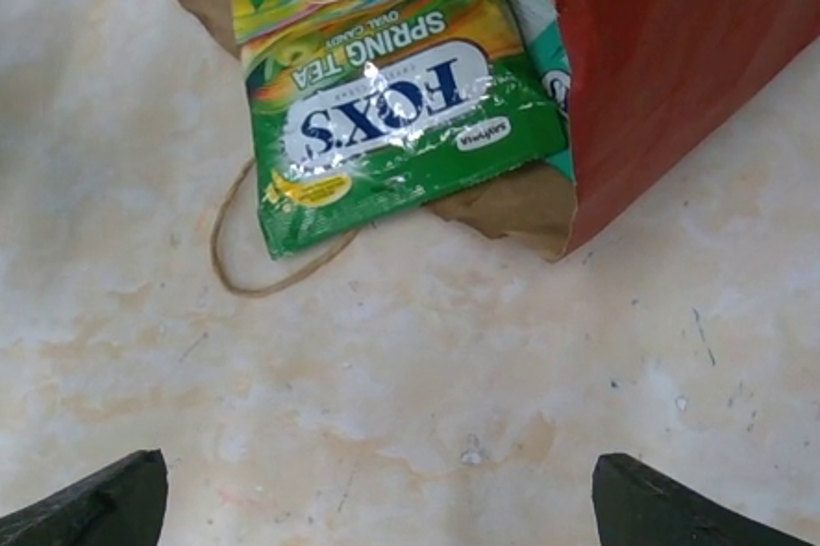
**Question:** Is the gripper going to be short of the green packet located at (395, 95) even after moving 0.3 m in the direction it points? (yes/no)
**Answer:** No.

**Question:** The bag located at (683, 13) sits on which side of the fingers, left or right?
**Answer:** right

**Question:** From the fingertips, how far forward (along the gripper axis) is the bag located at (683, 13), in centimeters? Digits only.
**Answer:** 11

